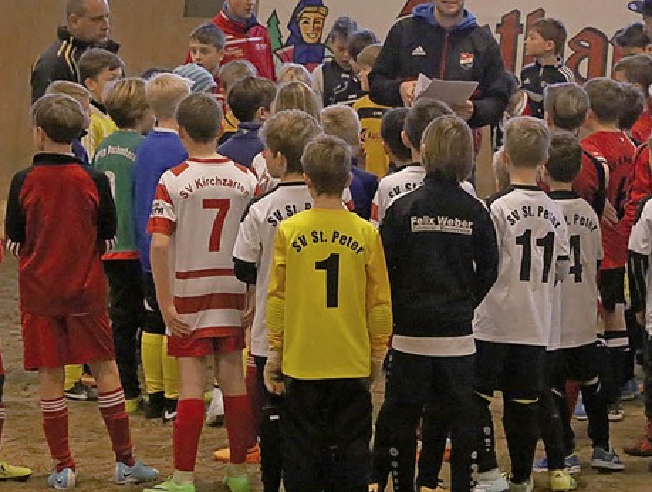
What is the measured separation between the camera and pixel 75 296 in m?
10.3

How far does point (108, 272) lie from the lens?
501 inches

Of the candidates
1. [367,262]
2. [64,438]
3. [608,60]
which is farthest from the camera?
[608,60]

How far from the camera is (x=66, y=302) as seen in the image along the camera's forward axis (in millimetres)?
10312

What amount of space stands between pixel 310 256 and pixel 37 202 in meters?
1.73

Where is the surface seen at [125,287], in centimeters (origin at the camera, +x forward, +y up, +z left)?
(1268, -20, 97)

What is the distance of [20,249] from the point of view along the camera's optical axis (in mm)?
10500

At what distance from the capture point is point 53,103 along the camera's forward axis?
33.9 feet

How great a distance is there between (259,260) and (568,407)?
182cm

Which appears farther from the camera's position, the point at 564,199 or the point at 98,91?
the point at 98,91

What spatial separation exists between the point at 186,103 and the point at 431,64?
3486mm

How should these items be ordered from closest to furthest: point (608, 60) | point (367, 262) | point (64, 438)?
point (367, 262)
point (64, 438)
point (608, 60)

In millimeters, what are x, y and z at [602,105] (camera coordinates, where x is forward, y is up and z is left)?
(11701, 628, -1243)

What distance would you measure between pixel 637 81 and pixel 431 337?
16.2 feet

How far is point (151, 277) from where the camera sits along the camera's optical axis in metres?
12.0

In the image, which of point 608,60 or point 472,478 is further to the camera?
point 608,60

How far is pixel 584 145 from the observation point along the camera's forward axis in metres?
11.7

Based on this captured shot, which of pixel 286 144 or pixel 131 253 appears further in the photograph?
pixel 131 253

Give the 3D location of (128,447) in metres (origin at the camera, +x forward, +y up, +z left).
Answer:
(10.68, -0.82, 0.81)

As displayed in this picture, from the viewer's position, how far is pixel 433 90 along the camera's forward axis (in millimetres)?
12621

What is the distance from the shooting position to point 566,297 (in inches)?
412

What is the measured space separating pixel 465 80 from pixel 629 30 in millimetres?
2939

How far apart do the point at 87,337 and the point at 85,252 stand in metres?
0.34
